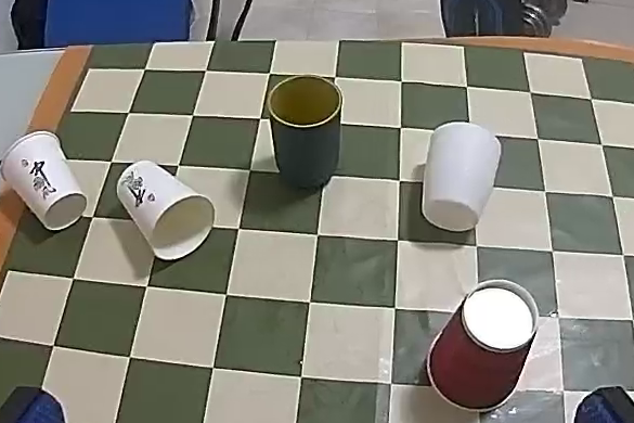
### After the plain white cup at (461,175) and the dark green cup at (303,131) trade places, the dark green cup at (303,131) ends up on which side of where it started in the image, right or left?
Right.

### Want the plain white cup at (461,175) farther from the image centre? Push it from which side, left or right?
Left.

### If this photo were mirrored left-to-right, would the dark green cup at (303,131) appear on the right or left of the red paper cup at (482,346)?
Right.

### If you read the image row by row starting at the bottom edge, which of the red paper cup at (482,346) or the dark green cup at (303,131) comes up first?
The red paper cup.

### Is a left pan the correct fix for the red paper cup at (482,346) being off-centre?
No.

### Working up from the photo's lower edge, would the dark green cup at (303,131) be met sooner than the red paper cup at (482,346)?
No.

